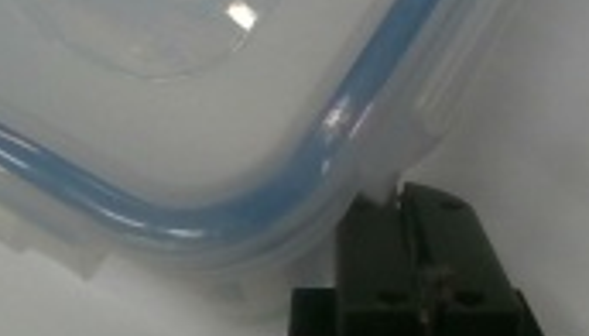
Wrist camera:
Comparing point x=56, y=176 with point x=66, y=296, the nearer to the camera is point x=56, y=176.
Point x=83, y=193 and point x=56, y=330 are 5 centimetres apart.
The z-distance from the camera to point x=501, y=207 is 13 centimetres.
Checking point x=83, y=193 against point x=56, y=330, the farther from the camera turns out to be point x=56, y=330.
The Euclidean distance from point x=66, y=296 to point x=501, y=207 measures 8 centimetres.
